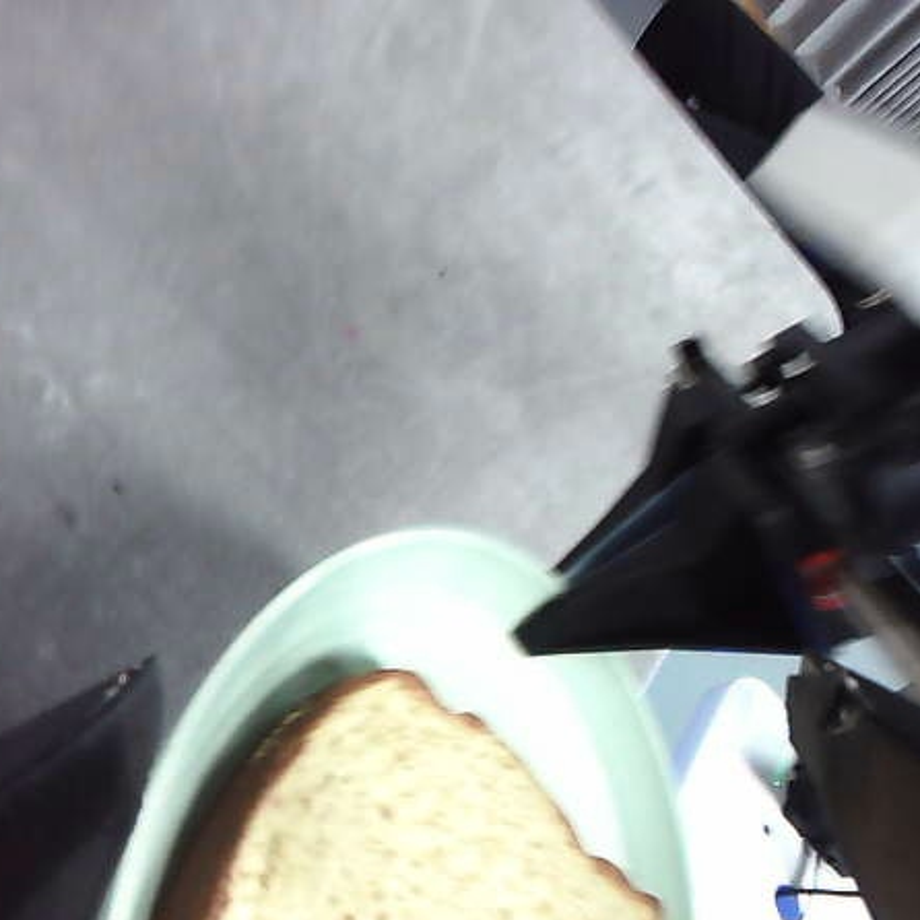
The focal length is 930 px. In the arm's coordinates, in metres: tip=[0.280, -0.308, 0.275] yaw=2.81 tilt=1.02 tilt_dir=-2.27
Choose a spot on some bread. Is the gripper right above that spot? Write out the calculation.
Bread: pixel (384, 850)
Spot straight below the gripper: (336, 773)
Offset right in the picture ≈ 0.009 m
Offset up in the picture ≈ -0.013 m
Picture right, in the arm's axes = (cos(yaw), sin(yaw)) = (cos(2.81), sin(2.81)) = (-0.946, 0.326)
Picture up, in the arm's axes = (-sin(yaw), cos(yaw)) = (-0.326, -0.946)
Move = offset right * picture right + offset up * picture up = 0.009 * (-0.946, 0.326) + (-0.013) * (-0.326, -0.946) = (-0.004, 0.015) m
Goal = tip + move = (0.280, -0.308) + (-0.004, 0.015) = (0.276, -0.293) m
Distance to move = sqrt((-0.004)^2 + 0.015^2) = 0.016 m
Lined up (within 0.02 m)? 0.016 < 0.02, so yes
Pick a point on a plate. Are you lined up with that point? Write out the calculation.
Plate: pixel (430, 603)
Spot straight below the gripper: (336, 773)
Offset right in the picture ≈ 0.030 m
Offset up in the picture ≈ 0.052 m
Picture right, in the arm's axes = (cos(yaw), sin(yaw)) = (cos(2.81), sin(2.81)) = (-0.946, 0.326)
Picture up, in the arm's axes = (-sin(yaw), cos(yaw)) = (-0.326, -0.946)
Move = offset right * picture right + offset up * picture up = 0.030 * (-0.946, 0.326) + 0.052 * (-0.326, -0.946) = (-0.045, -0.039) m
Goal = tip + move = (0.280, -0.308) + (-0.045, -0.039) = (0.235, -0.347) m
Distance to move = sqrt((-0.045)^2 + (-0.039)^2) = 0.060 m
Lined up (within 0.02 m)? 0.060 >= 0.02, so no
